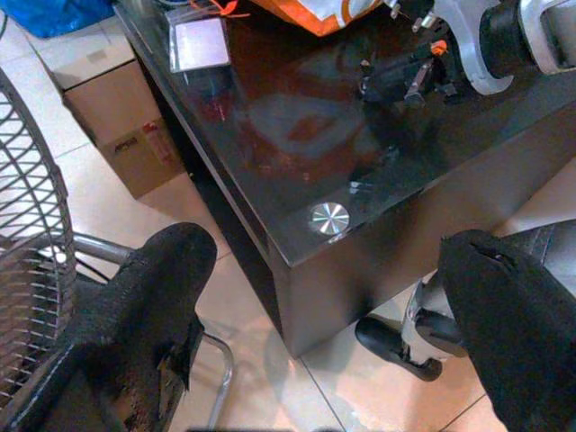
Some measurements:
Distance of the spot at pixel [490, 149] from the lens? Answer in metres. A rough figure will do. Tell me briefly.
In camera coordinates, the spot at pixel [490, 149] has a depth of 0.32m.
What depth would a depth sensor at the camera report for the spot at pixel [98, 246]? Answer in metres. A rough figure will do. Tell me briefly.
The camera is separated from the spot at pixel [98, 246] by 0.44m.
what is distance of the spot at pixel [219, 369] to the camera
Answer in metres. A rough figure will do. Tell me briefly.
The spot at pixel [219, 369] lies at roughly 0.71m from the camera.
